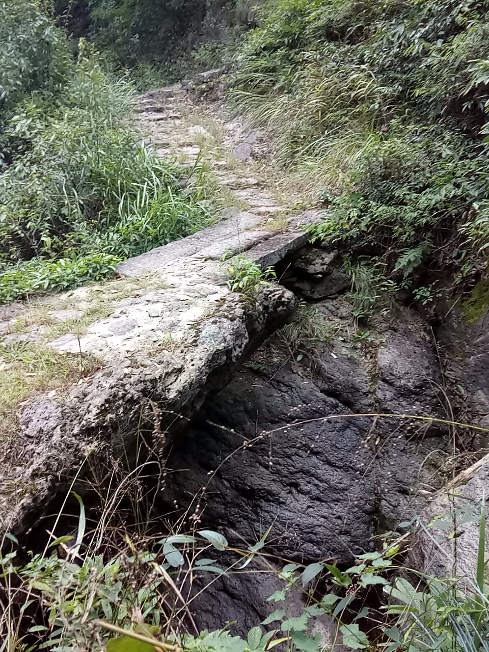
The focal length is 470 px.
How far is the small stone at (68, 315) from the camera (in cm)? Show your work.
Edges: (49, 314), (84, 311)
Physical size ≈ 24.0 cm
Size in pixels = √((84 - 49)² + (314 - 311)²) = 35 px
Distance from the camera = focal length · physical size / size in pixels = 470 · 24.0 / 35 = 322.3 cm
